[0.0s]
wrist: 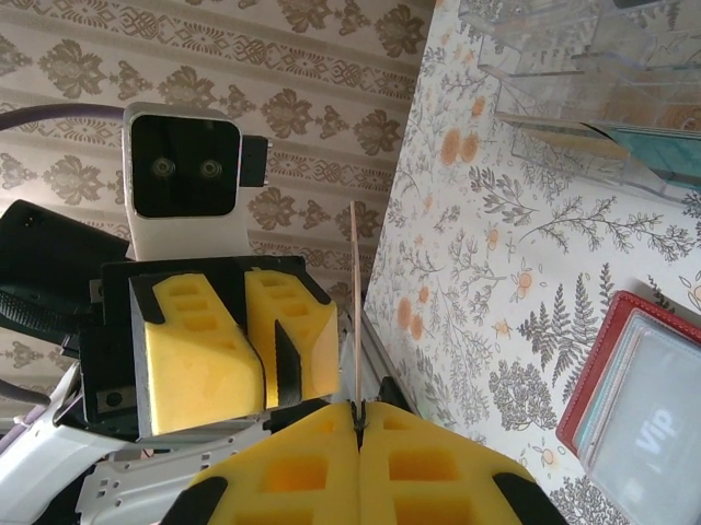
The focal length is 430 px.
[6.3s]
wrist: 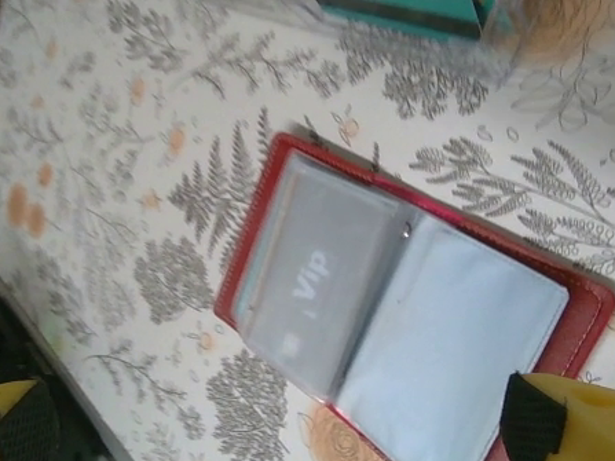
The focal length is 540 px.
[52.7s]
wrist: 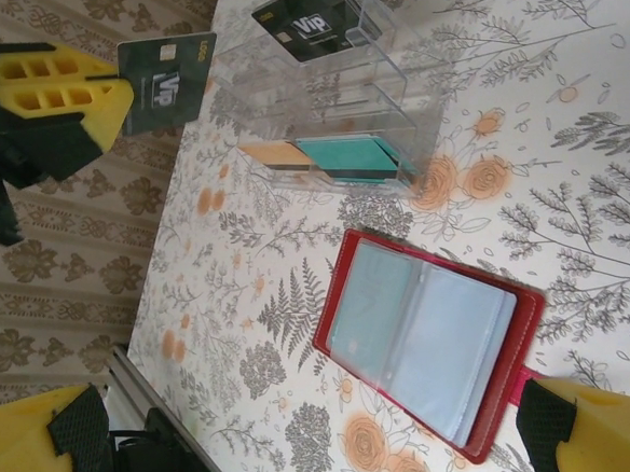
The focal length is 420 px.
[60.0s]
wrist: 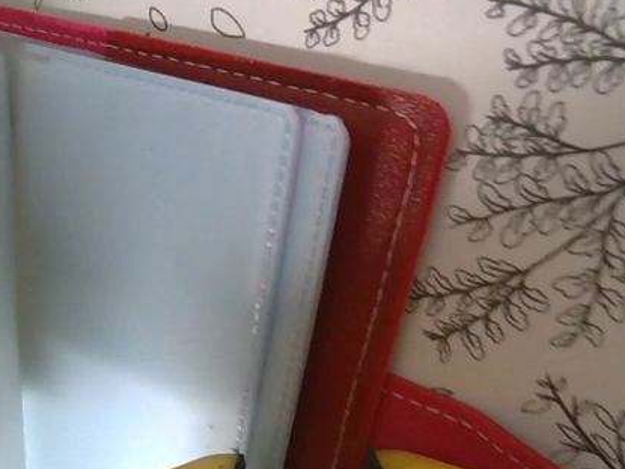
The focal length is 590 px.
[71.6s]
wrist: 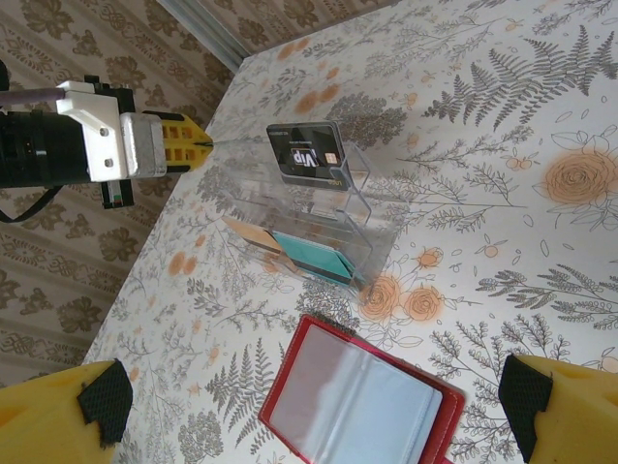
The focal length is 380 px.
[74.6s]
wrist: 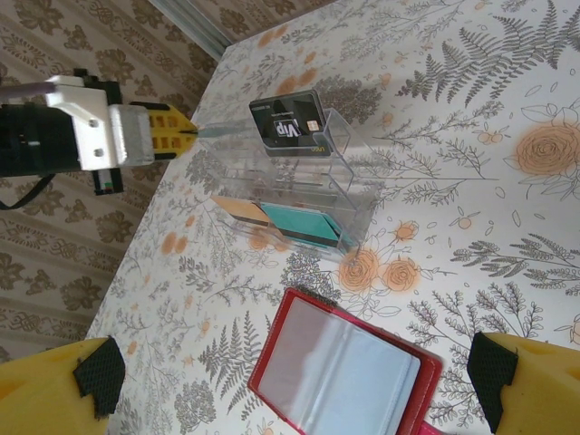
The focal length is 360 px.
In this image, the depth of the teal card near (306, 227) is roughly three hundred twenty-four millimetres.
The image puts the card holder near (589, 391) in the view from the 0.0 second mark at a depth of two hundred forty-five millimetres.
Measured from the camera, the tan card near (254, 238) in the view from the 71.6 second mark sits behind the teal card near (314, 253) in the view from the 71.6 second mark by seventy-seven millimetres.
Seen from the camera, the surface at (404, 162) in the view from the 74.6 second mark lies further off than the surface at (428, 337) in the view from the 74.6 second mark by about seventy-six millimetres.
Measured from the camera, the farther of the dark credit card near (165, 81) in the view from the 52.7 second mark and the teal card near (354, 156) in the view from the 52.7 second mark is the teal card.
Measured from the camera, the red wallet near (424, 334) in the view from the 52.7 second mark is two hundred seventy-two millimetres away.
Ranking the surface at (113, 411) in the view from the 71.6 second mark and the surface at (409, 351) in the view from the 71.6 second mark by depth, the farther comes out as the surface at (409, 351) in the view from the 71.6 second mark.
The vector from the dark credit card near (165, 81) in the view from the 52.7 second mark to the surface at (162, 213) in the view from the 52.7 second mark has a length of five hundred forty-eight millimetres.
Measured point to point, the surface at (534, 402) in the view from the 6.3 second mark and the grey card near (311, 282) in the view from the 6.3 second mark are one hundred sixty millimetres apart.
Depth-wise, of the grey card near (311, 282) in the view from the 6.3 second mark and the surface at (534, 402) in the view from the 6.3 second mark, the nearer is the surface at (534, 402) in the view from the 6.3 second mark.
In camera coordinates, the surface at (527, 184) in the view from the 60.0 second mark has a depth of seventy-nine millimetres.
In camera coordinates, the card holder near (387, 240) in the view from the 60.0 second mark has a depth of eighty-five millimetres.
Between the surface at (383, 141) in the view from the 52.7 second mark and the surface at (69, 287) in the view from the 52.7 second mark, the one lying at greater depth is the surface at (69, 287) in the view from the 52.7 second mark.
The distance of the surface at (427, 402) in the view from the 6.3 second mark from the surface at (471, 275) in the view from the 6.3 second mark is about fifty-one millimetres.
